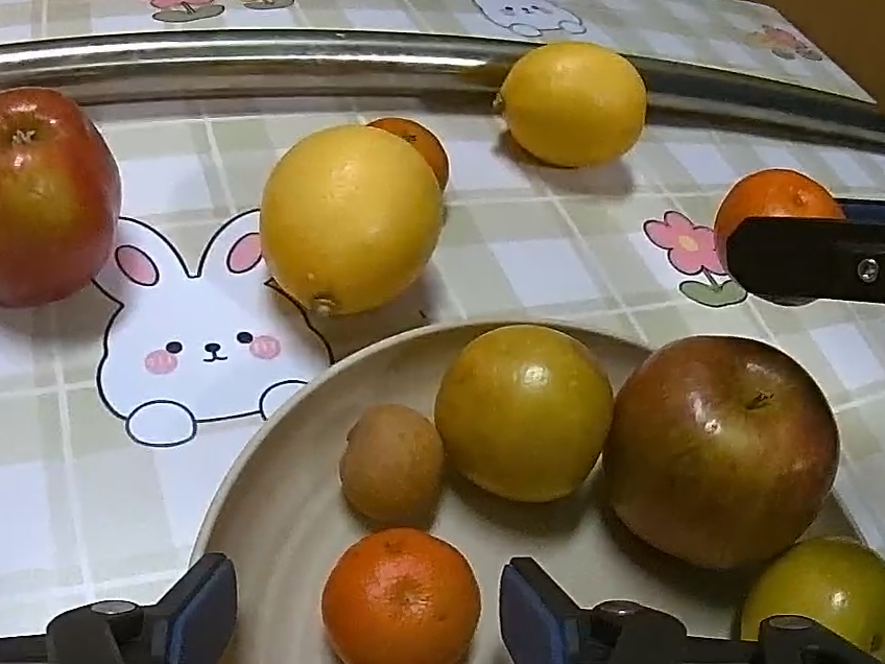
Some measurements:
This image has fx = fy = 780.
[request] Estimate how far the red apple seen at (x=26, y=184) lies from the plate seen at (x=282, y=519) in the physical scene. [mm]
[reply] 113 mm
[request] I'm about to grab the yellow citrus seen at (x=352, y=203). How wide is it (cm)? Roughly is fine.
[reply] 5 cm
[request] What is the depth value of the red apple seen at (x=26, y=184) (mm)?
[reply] 193 mm
